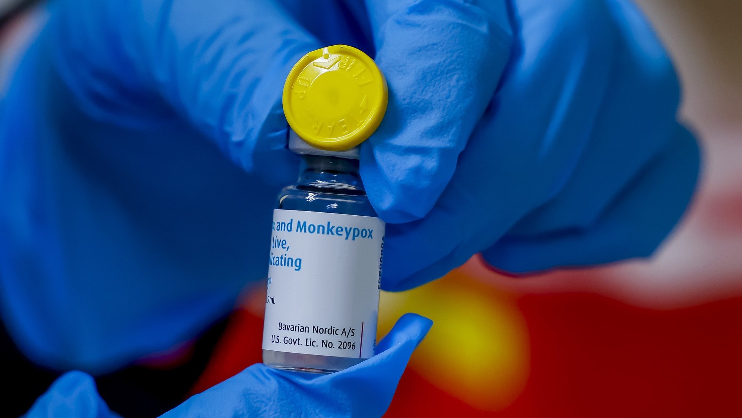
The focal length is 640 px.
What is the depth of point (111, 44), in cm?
14.3
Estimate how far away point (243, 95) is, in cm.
11.0
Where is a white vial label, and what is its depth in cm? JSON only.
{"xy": [323, 283], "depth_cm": 9.0}
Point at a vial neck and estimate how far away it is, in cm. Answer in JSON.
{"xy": [330, 174], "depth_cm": 10.0}
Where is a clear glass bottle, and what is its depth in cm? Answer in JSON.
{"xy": [327, 218], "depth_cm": 8.9}
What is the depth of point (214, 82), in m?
0.115
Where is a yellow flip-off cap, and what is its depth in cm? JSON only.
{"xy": [334, 97], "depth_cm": 9.0}
